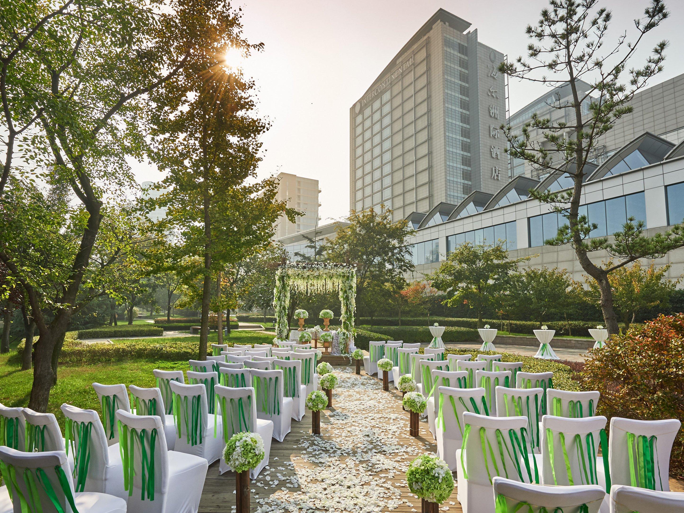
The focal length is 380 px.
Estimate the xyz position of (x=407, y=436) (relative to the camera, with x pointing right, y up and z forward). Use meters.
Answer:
(0.97, -2.75, 5.91)

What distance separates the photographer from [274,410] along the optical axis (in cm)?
534

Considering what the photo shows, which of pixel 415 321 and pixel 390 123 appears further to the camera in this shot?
pixel 390 123

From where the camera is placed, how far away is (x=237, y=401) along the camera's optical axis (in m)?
4.28

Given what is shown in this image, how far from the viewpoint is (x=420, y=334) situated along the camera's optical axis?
63.0 ft

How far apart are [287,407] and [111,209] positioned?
16.4ft

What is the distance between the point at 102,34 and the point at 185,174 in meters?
4.28

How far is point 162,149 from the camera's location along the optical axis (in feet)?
32.6

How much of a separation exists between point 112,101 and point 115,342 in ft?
47.4

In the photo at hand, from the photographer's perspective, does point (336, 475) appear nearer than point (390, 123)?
Yes

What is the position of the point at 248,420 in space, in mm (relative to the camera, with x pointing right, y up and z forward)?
(-1090, -1897, 4289)

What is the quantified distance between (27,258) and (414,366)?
7007 mm

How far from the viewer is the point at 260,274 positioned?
27.9 metres

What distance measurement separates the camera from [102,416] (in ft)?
15.5

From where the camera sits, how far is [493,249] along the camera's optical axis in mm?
21821

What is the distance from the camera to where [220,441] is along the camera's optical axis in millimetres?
4531

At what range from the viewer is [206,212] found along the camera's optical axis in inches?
413

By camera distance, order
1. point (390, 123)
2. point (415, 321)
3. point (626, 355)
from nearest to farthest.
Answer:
point (626, 355), point (415, 321), point (390, 123)

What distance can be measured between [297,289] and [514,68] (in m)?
10.7

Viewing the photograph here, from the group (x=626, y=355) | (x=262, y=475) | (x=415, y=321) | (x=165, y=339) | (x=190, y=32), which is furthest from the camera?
(x=415, y=321)

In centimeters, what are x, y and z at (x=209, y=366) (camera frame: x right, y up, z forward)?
(-219, -180, 603)

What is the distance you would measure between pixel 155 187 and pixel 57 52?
4.42 m
